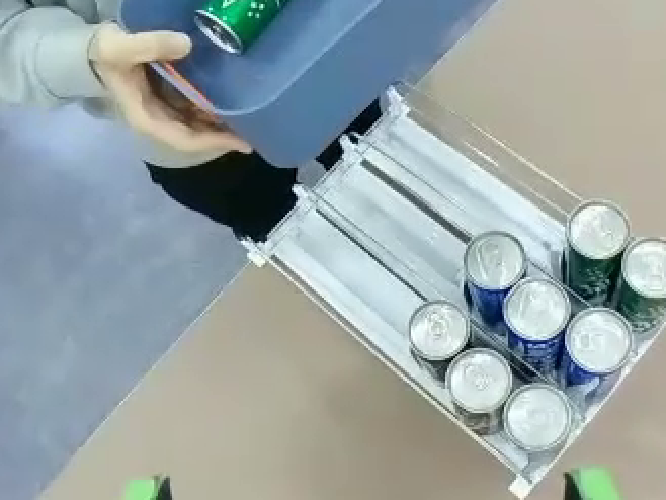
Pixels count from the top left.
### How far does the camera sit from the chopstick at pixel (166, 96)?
Chopstick not found

### At what distance from the camera does pixel (373, 239) appear?
Approximately 75.2 centimetres

### Locate the dispenser with one point.
(369, 223)

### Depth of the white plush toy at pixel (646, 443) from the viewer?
Not in the image

